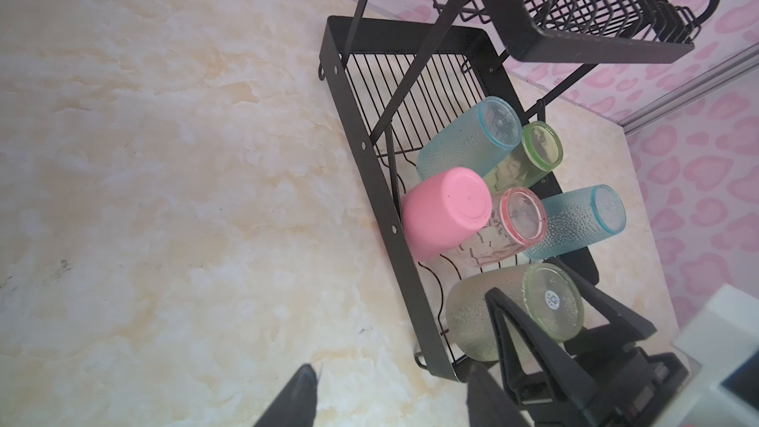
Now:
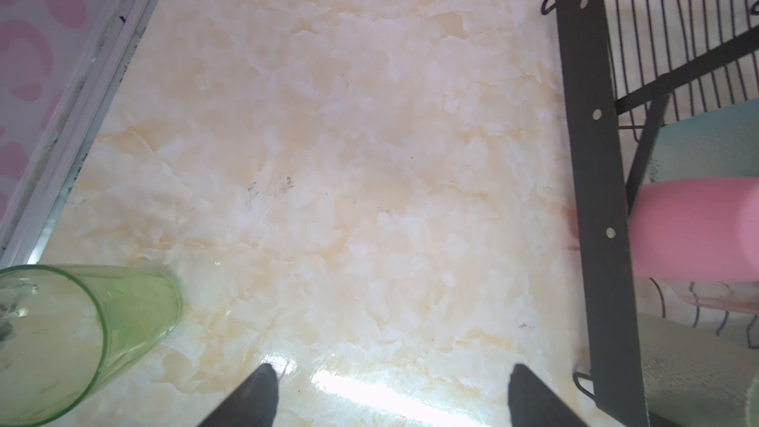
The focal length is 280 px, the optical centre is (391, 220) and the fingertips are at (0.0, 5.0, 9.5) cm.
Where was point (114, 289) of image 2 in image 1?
out of view
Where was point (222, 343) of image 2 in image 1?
out of view
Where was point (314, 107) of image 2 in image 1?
[92, 181]
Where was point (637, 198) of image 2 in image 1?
[401, 201]
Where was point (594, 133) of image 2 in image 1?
[367, 160]
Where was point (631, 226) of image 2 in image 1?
[402, 220]
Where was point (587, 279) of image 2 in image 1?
[396, 272]
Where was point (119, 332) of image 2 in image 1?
out of view
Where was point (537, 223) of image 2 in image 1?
[354, 239]
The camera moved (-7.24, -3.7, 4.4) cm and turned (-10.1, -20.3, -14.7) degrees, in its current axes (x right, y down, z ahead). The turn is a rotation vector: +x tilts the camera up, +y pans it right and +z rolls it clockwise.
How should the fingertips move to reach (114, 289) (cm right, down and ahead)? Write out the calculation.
Match in image 1: out of view, so can't triangulate
Depth: about 17.6 cm
Right of the camera: about -17.4 cm
Down from the camera: about 4.1 cm
From the fingertips = (right, down, depth) - fingertips = (-17.4, 4.1, 17.6) - (0.0, 5.0, 9.5) = (-17.4, -0.9, 8.1) cm
Would closing now pinch that exact spot? no
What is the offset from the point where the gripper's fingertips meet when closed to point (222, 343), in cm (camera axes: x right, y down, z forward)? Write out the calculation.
Match in image 1: out of view, so can't triangulate
Depth: about 24.7 cm
Right of the camera: about -14.9 cm
Down from the camera: about 10.2 cm
From the fingertips = (right, down, depth) - fingertips = (-14.9, 10.2, 24.7) - (0.0, 5.0, 9.5) = (-14.9, 5.2, 15.2) cm
Would closing now pinch that exact spot? no
